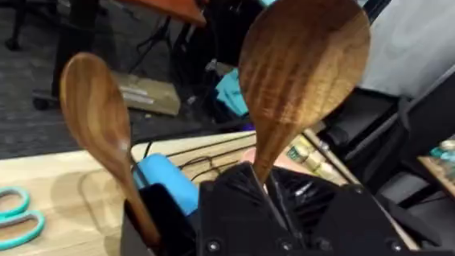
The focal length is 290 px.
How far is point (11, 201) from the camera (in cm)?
36.0
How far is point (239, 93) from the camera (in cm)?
209.9
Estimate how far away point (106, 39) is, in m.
2.543
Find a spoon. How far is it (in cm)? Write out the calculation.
Position in the image: (305, 50)
Opposite edges: (247, 34), (329, 112)
Size in the image = sqrt((329 - 247)^2 + (112 - 34)^2) = 113 px
Actual size: about 6.7 cm
Depth = focal length * actual size / size in the image = 290 * 6.7 / 113 = 17.2 cm
